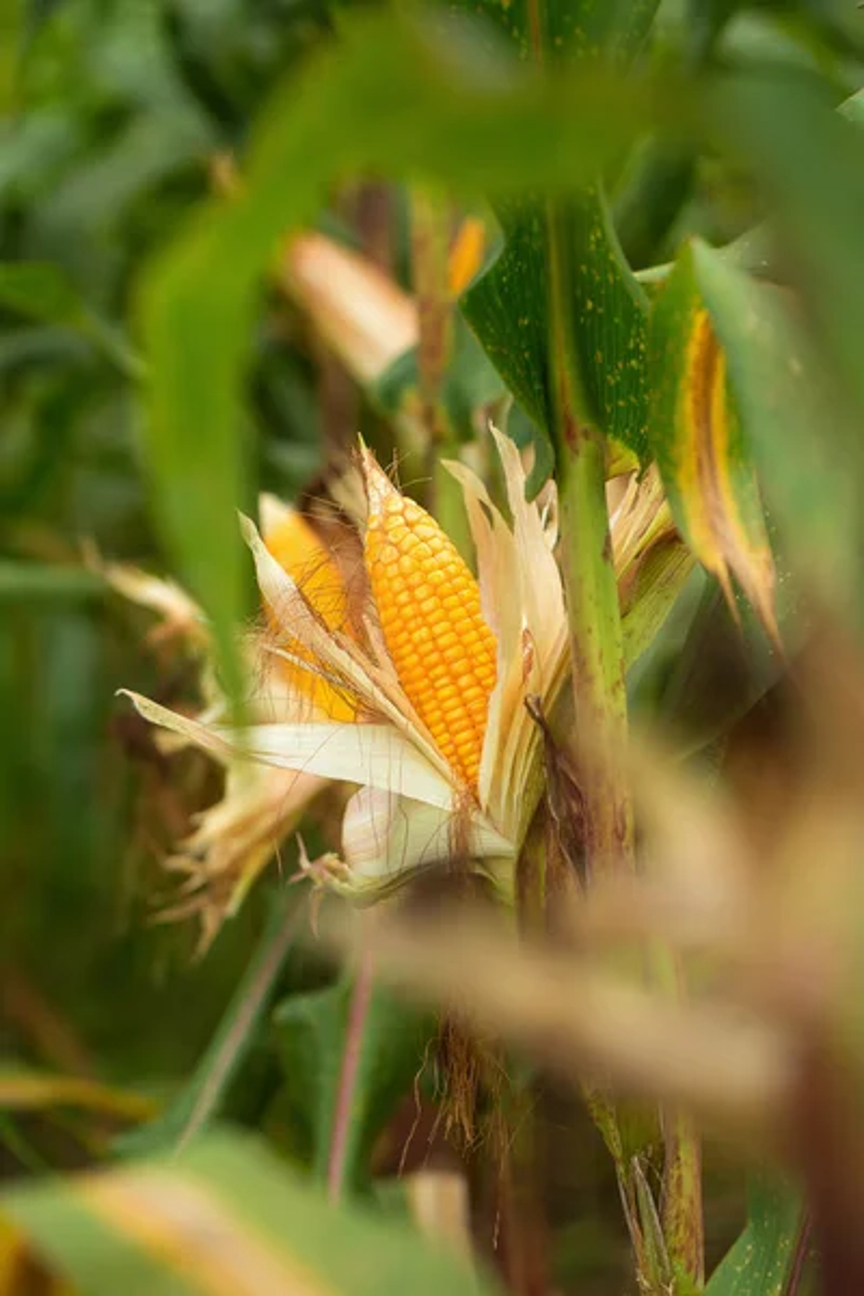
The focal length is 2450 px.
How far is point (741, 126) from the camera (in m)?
0.69
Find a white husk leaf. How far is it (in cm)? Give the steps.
Location: (320, 752)
Opposite edges: (135, 705), (450, 787)
Size in the image = sqrt((450 - 135)^2 + (787 - 705)^2) = 325 px
Physical size: about 14.2 cm
Depth = focal length * physical size / size in the image = 2450 * 14.2 / 325 = 107.0 cm
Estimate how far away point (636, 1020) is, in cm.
67.1
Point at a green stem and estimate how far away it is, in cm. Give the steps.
Location: (595, 649)
Opposite edges: (569, 411), (612, 869)
Size in the image = sqrt((612 - 569)^2 + (869 - 411)^2) = 460 px
Physical size: about 18.1 cm
Depth = focal length * physical size / size in the image = 2450 * 18.1 / 460 = 96.4 cm
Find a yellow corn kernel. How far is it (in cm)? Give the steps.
Location: (430, 621)
Opposite edges: (370, 456), (474, 785)
Size in the image = sqrt((474 - 370)^2 + (785 - 456)^2) = 345 px
Physical size: about 14.9 cm
Depth = focal length * physical size / size in the image = 2450 * 14.9 / 345 = 105.8 cm
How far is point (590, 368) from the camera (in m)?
0.99
